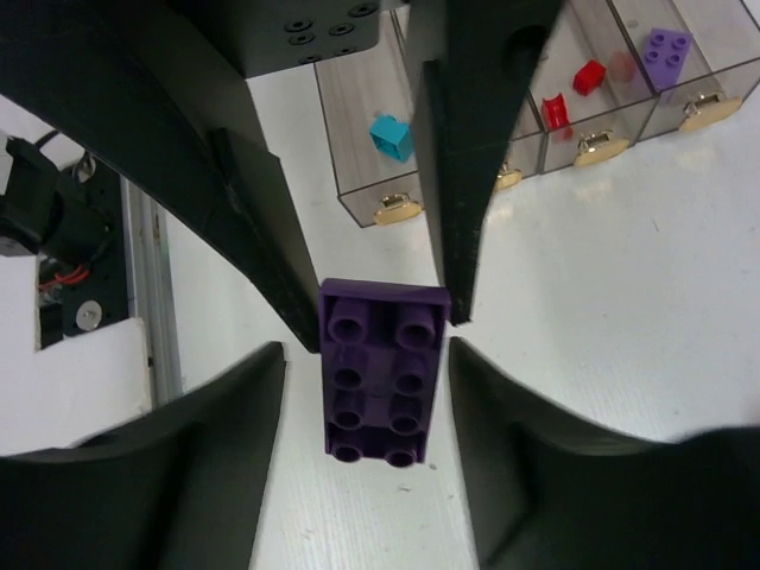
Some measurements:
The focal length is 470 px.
How wide does the purple lego located at column 381, row 329 measure? A rough figure will do.
Answer:
3 cm
